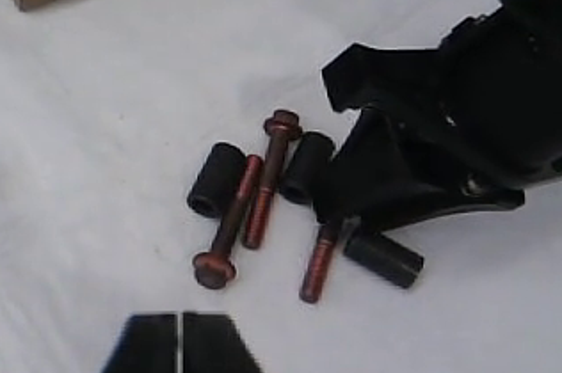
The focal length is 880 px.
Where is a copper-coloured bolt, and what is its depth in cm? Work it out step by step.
Position in the image: (317, 272)
Opposite edges: (308, 302), (332, 224)
Size in pixels = √((332 − 308)² + (302 − 224)²) = 82 px
Actual size ≈ 3.9 cm
Distance from the camera = focal length × actual size ÷ size in pixels = 880 × 3.9 ÷ 82 = 41.9 cm
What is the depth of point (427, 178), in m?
0.35
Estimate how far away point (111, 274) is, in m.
0.40
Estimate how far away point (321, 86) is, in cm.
46.9
